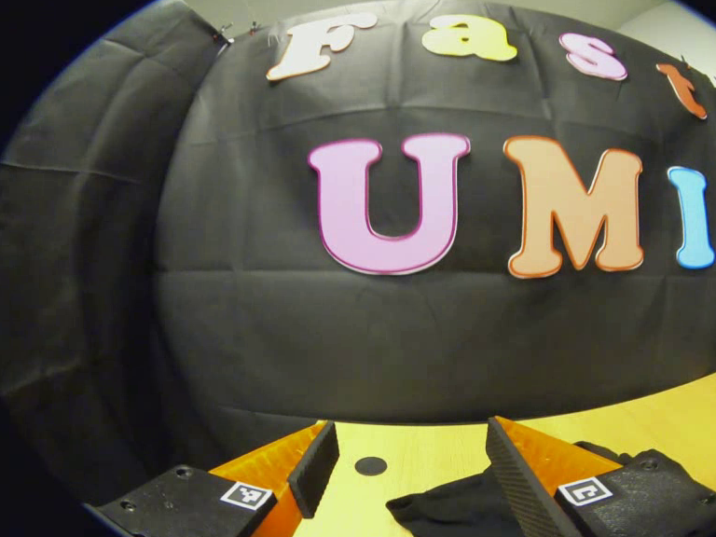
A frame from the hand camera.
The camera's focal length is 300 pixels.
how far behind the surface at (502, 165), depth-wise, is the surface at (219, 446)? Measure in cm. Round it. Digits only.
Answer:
14
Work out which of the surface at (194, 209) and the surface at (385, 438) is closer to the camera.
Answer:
surface at (385, 438)
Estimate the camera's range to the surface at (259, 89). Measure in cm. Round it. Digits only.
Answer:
62
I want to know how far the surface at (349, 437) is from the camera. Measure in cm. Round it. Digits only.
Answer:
45
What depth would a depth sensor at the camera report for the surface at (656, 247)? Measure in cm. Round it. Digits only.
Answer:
37
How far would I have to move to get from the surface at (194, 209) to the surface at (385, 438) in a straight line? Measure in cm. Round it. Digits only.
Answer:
68
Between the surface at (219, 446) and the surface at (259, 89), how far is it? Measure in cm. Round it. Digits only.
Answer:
107
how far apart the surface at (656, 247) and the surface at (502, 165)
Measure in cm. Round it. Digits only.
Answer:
39
